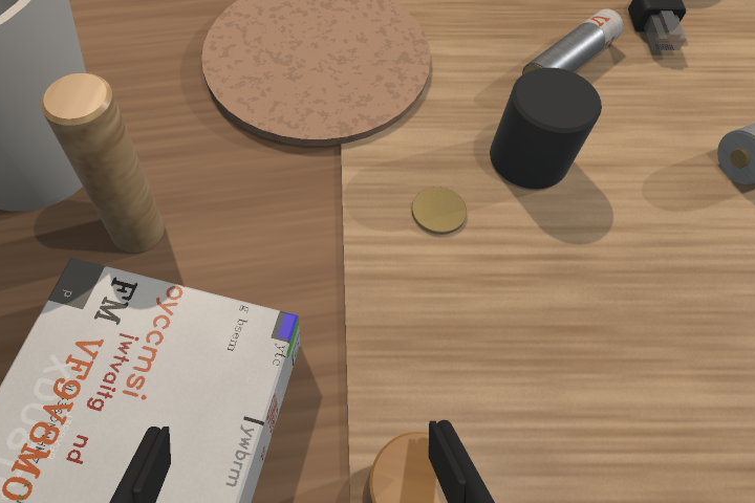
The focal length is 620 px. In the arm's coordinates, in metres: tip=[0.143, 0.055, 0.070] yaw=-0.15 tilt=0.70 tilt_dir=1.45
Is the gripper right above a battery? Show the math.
Battery: at (580, 43)
Where the gripper would land if it went straight down: (303, 474)
Gap right in the image ≈ 0.117 m
Gap up in the image ≈ 0.164 m
Image right, in the arm's axes = (cos(yaw), sin(yaw)) = (cos(-0.15), sin(-0.15)) = (0.989, -0.149)
Image up, in the arm's axes = (-sin(yaw), cos(yaw)) = (0.149, 0.989)
Move = gap right · image right + gap up · image up = 0.117 · (0.989, -0.149) + 0.164 · (0.149, 0.989) = (0.140, 0.145) m
New position = tip + move = (0.143, 0.055) + (0.140, 0.145) = (0.283, 0.200) m
Length of the move = √(0.140² + 0.145²) = 0.202 m
Lined up (within 0.02 m)? 0.202 ≥ 0.02, so no
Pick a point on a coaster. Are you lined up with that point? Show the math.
Coaster: at (316, 67)
Where the gripper would land if it went straight down: (303, 474)
Gap right in the image ≈ 0.008 m
Gap up in the image ≈ 0.164 m
Image right, in the arm's axes = (cos(yaw), sin(yaw)) = (cos(-0.15), sin(-0.15)) = (0.989, -0.149)
Image up, in the arm's axes = (-sin(yaw), cos(yaw)) = (0.149, 0.989)
Move = gap right · image right + gap up · image up = 0.008 · (0.989, -0.149) + 0.164 · (0.149, 0.989) = (0.032, 0.161) m
New position = tip + move = (0.143, 0.055) + (0.032, 0.161) = (0.175, 0.216) m
Length of the move = √(0.032² + 0.161²) = 0.164 m
Lined up (within 0.02 m)? 0.164 ≥ 0.02, so no
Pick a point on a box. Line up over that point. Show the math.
Box: at (129, 383)
Where the gripper would land if it went straight down: (303, 474)
Gap right in the image ≈ -0.048 m
Gap up in the image ≈ 0.021 m
Image right, in the arm's axes = (cos(yaw), sin(yaw)) = (cos(-0.15), sin(-0.15)) = (0.989, -0.149)
Image up, in the arm's axes = (-sin(yaw), cos(yaw)) = (0.149, 0.989)
Move = gap right · image right + gap up · image up = -0.048 · (0.989, -0.149) + 0.021 · (0.149, 0.989) = (-0.044, 0.028) m
New position = tip + move = (0.143, 0.055) + (-0.044, 0.028) = (0.099, 0.083) m
Length of the move = √((-0.044)² + 0.028²) = 0.052 m
Lined up before the move (within 0.02 m)? 0.052 ≥ 0.02, so no
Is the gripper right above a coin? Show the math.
Coin: at (438, 211)
Where the gripper would land if it went straight down: (303, 474)
Gap right in the image ≈ 0.052 m
Gap up in the image ≈ 0.091 m
Image right, in the arm's axes = (cos(yaw), sin(yaw)) = (cos(-0.15), sin(-0.15)) = (0.989, -0.149)
Image up, in the arm's axes = (-sin(yaw), cos(yaw)) = (0.149, 0.989)
Move = gap right · image right + gap up · image up = 0.052 · (0.989, -0.149) + 0.091 · (0.149, 0.989) = (0.065, 0.082) m
New position = tip + move = (0.143, 0.055) + (0.065, 0.082) = (0.208, 0.137) m
Length of the move = √(0.065² + 0.082²) = 0.105 m
Lined up (within 0.02 m)? 0.105 ≥ 0.02, so no
